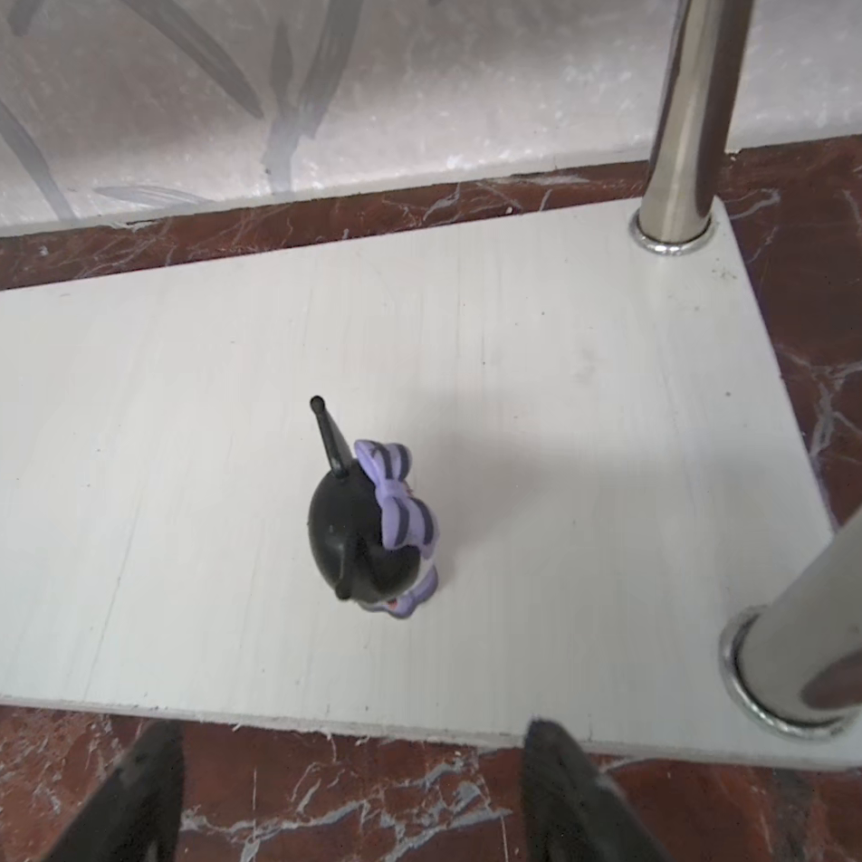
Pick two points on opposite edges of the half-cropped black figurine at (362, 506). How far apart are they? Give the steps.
Actual size ≈ 3.1 cm
Edges: (310, 506), (428, 508)
Size in pixels = √((428 − 310)² + (508 − 506)²) = 118 px
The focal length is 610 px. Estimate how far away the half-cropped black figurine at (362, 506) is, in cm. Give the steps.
Depth = focal length × actual size ÷ size in pixels = 610 × 3.1 ÷ 118 = 16.0 cm
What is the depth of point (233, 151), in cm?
45.4
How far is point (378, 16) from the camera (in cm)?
36.4
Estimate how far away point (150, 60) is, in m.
0.411
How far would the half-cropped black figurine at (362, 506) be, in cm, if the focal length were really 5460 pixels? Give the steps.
Depth = focal length × actual size ÷ size in pixels = 5460 × 3.1 ÷ 118 = 143.4 cm
